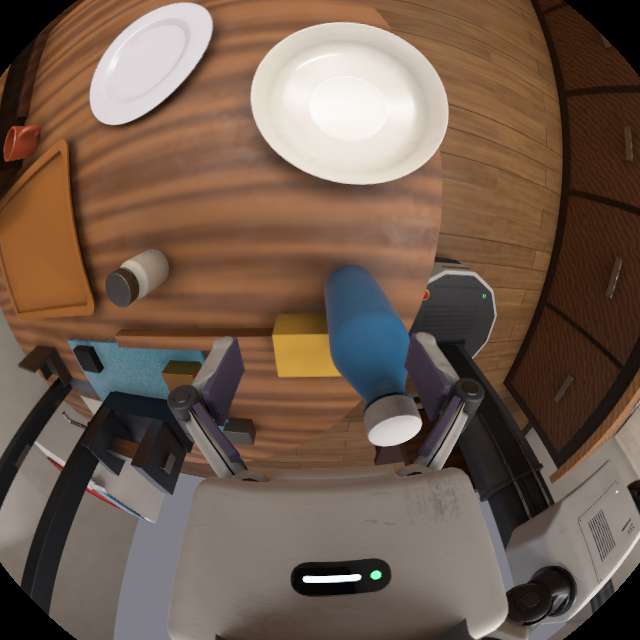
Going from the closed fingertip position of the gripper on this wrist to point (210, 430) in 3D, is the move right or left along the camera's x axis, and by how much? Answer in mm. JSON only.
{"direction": "left", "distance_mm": 42}

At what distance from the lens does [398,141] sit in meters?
0.212

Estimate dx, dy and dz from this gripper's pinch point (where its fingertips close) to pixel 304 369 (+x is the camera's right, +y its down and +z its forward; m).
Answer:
(-0.023, 0.047, 0.181)

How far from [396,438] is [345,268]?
20.7 centimetres

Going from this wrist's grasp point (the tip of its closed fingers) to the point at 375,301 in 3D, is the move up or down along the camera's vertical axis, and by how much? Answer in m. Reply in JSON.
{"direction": "up", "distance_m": 0.034}

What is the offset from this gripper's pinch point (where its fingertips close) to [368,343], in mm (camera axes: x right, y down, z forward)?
(32, -2, 34)

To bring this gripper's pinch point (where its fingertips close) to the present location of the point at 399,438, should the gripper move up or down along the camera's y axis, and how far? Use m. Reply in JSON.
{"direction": "down", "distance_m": 0.055}

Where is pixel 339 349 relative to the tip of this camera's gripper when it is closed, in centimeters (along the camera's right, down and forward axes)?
(1.2, 0.4, 5.0)

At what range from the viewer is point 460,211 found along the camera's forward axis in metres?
0.929

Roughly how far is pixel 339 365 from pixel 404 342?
54mm

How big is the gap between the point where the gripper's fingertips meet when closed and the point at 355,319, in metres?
0.059

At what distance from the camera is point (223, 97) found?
187mm

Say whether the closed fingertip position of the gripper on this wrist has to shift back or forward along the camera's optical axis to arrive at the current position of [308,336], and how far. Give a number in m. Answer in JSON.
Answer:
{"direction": "forward", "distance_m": 0.155}

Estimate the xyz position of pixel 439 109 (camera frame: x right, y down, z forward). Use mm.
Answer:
(127, -223, 165)

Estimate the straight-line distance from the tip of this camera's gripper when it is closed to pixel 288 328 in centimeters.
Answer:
17.2

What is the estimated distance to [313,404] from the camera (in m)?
0.433

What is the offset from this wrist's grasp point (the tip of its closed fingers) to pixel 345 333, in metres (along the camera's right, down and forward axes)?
(0.017, -0.008, 0.049)

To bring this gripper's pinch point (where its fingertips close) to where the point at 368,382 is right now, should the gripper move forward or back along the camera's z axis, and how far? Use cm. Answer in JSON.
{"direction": "forward", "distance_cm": 1.9}

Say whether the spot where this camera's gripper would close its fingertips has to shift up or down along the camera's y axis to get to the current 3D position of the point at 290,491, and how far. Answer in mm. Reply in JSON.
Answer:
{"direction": "down", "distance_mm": 21}
